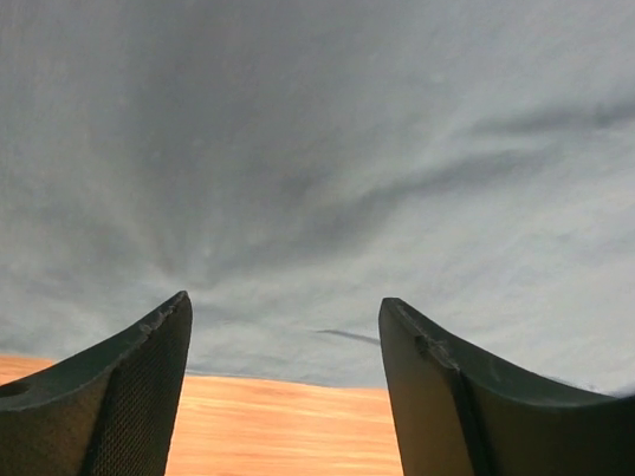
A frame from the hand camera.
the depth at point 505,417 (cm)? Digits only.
6.5
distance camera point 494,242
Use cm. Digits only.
19.8
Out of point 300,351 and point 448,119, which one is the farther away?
point 300,351
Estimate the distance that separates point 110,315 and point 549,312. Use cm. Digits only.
20.7
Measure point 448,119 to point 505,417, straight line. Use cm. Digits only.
11.4
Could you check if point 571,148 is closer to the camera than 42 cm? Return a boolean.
True
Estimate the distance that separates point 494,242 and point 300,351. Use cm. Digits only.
9.5
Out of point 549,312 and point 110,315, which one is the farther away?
point 549,312
